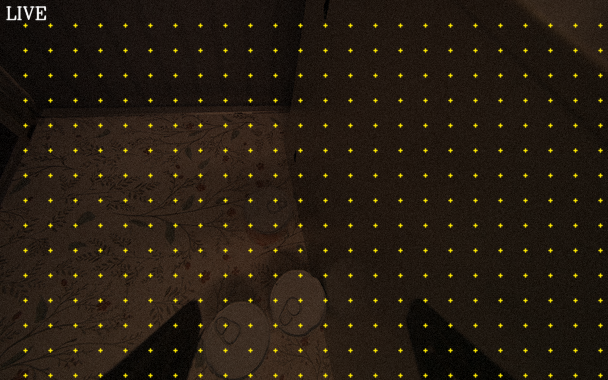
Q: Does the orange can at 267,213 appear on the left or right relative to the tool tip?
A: Left
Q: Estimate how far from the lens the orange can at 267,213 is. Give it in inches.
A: 13.0 inches
